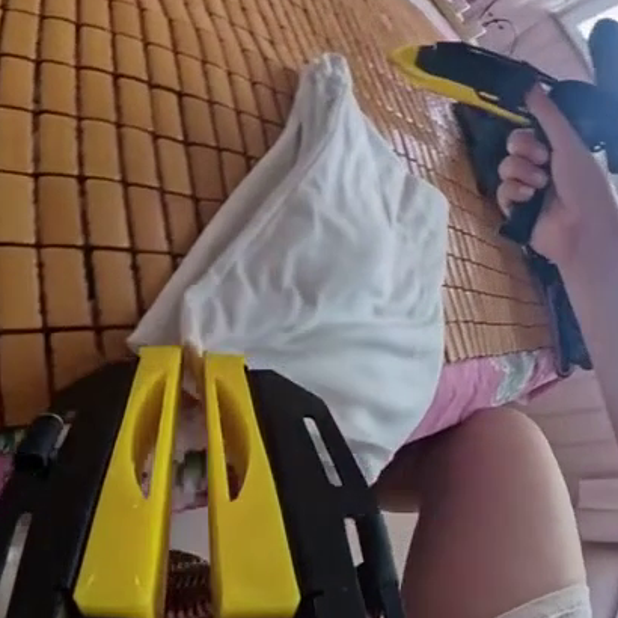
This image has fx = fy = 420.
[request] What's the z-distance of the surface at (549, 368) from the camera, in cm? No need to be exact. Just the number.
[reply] 80
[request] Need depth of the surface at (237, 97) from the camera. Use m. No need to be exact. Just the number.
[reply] 0.31
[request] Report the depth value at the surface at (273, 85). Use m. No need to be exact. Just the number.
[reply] 0.35
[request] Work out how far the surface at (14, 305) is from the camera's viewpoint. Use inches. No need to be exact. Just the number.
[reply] 6
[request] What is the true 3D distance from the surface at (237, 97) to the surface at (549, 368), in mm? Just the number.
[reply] 781
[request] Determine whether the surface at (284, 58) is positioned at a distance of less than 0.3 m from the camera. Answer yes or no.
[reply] No.
